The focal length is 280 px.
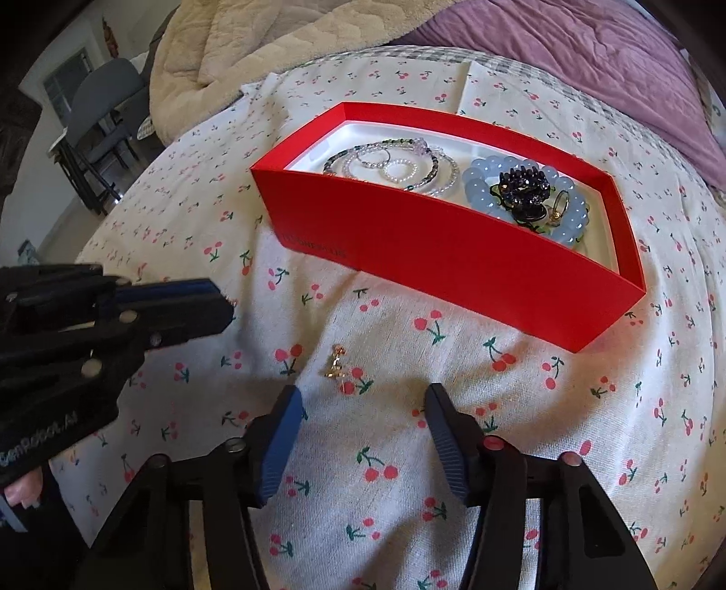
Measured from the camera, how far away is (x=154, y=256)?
0.578ft

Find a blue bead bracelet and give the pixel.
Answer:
[480,181]

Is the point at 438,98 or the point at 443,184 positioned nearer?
the point at 443,184

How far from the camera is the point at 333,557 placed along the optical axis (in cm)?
8.4

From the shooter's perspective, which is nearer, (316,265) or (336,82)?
(316,265)

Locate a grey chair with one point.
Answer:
(105, 105)

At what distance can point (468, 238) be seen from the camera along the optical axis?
0.093 m

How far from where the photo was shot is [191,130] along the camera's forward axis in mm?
319

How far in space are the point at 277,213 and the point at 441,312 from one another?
9.6 centimetres

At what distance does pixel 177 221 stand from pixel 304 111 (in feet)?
0.534

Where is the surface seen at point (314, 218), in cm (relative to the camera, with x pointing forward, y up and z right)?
(12.4, 4.7, -2.3)

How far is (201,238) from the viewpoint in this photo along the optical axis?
0.172 metres

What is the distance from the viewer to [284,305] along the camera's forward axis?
13.9cm

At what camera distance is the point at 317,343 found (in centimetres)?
12.7

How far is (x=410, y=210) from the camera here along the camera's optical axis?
95mm

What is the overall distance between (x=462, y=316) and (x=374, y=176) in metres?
0.081

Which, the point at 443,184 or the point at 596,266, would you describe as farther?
the point at 443,184

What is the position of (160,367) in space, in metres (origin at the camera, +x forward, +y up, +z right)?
(0.128, -0.028, -0.117)

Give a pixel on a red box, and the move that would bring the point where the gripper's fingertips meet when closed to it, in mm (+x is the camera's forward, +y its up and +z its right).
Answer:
[453,272], offset (-18, 56, 36)

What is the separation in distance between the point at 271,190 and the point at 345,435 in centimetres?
11.6
